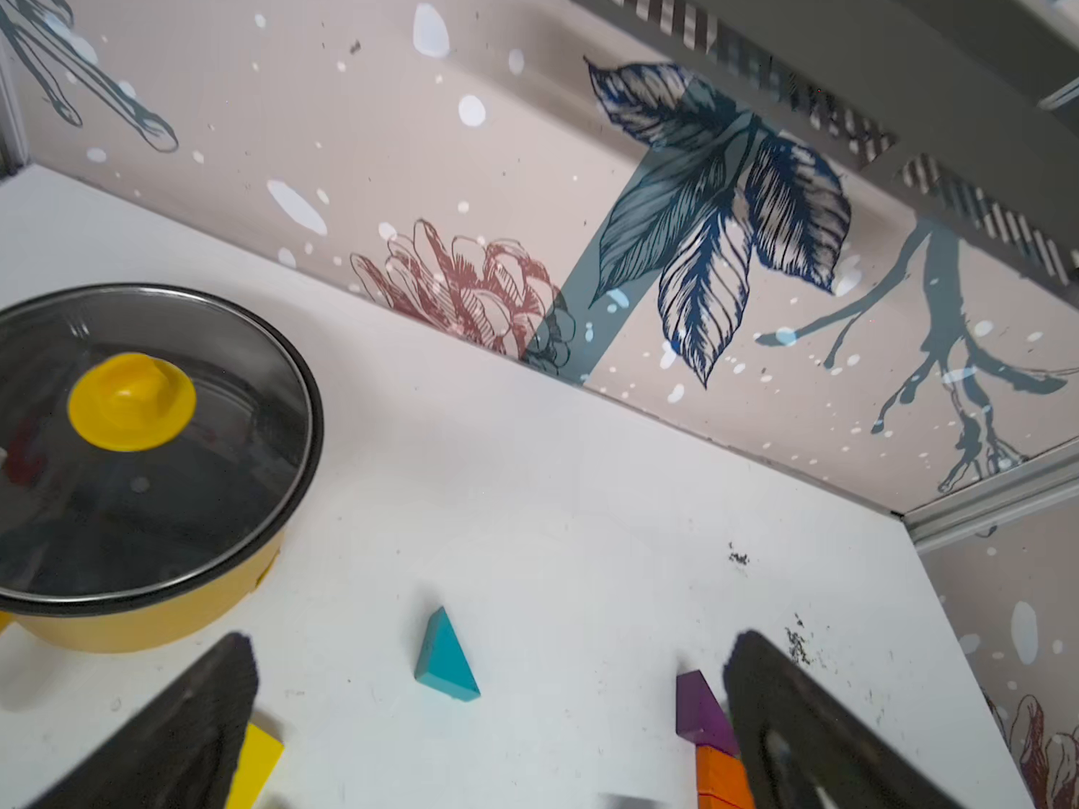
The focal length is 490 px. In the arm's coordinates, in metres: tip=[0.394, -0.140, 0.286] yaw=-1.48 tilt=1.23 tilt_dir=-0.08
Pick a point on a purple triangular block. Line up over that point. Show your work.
Purple triangular block: pixel (700, 720)
Where the gripper would land: (293, 774)
Offset right in the image ≈ 0.287 m
Offset up in the image ≈ 0.036 m
Image right, in the arm's axes = (cos(yaw), sin(yaw)) = (cos(-1.48), sin(-1.48)) = (0.091, -0.996)
Image up, in the arm's axes = (-sin(yaw), cos(yaw)) = (0.996, 0.091)
Move = offset right × image right + offset up × image up = 0.287 × (0.091, -0.996) + 0.036 × (0.996, 0.091) = (0.062, -0.283) m
New position = tip + move = (0.394, -0.140) + (0.062, -0.283) = (0.456, -0.423) m
Distance to move = √(0.062² + (-0.283)²) = 0.290 m
Lined up before moving (within 0.02 m)? 0.290 ≥ 0.02, so no
